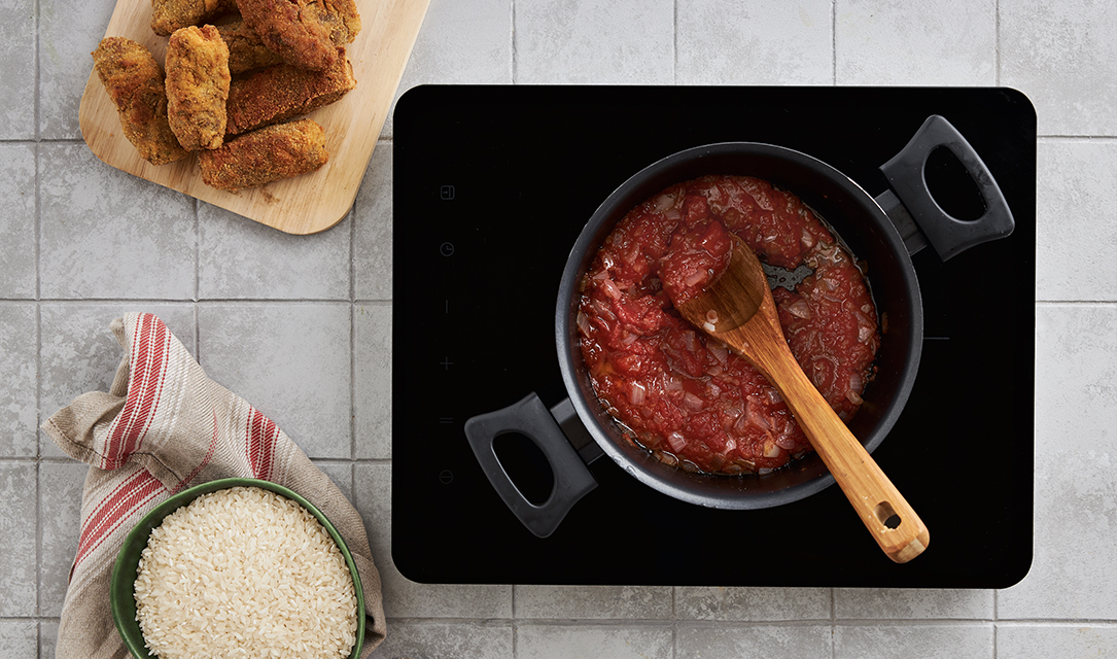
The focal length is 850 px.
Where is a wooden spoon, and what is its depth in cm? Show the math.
Pixel: (813, 414)
Edges: (720, 278), (916, 555)
Size in the image = √((916 − 720)² + (555 − 278)²) = 339 px
Real size ≈ 17.8 cm
Depth = focal length × real size ÷ size in the image = 850 × 17.8 ÷ 339 = 44.6 cm
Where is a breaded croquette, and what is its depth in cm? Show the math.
Pixel: (285, 94)
Edges: (227, 112), (352, 73)
Size in the image = √((352 − 227)² + (112 − 73)²) = 131 px
Real size ≈ 7.9 cm
Depth = focal length × real size ÷ size in the image = 850 × 7.9 ÷ 131 = 51.3 cm
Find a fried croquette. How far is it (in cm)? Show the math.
Pixel: (137, 97)
Edges: (110, 37), (167, 162)
Size in the image = √((167 − 110)² + (162 − 37)²) = 137 px
Real size ≈ 8.2 cm
Depth = focal length × real size ÷ size in the image = 850 × 8.2 ÷ 137 = 50.9 cm
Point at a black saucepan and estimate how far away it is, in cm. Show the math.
Pixel: (850, 222)
Edges: (497, 490), (984, 165)
Size in the image = √((984 − 497)² + (490 − 165)²) = 585 px
Real size ≈ 31.5 cm
Depth = focal length × real size ÷ size in the image = 850 × 31.5 ÷ 585 = 45.8 cm
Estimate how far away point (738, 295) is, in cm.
45.5
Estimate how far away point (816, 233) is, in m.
0.473
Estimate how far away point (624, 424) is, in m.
0.469
